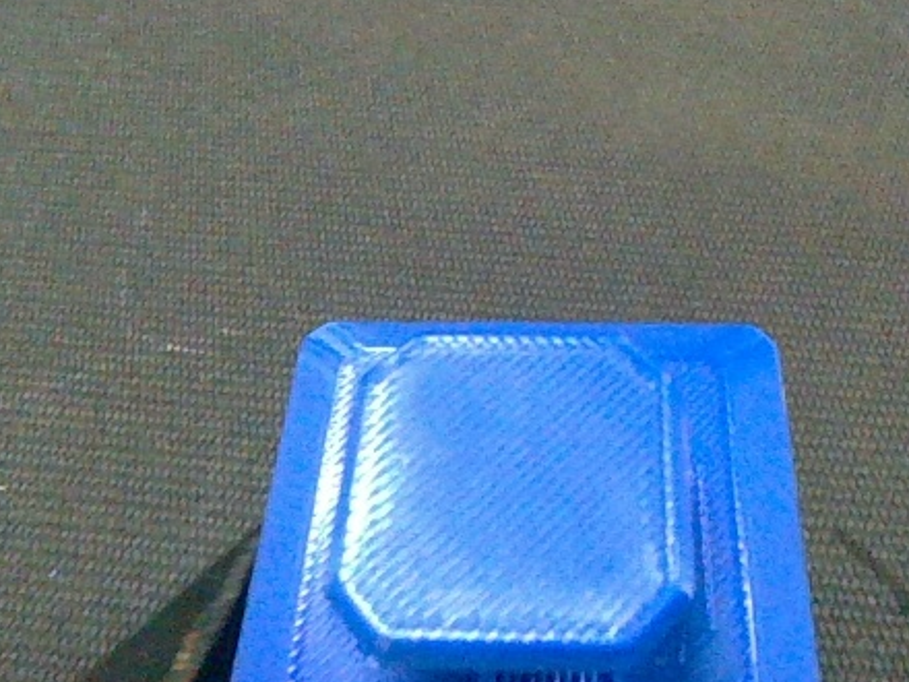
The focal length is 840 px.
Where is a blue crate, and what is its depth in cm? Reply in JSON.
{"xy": [529, 602], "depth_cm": 5.9}
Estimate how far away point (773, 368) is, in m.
0.08
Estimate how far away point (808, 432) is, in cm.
14.7
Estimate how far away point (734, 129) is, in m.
0.19
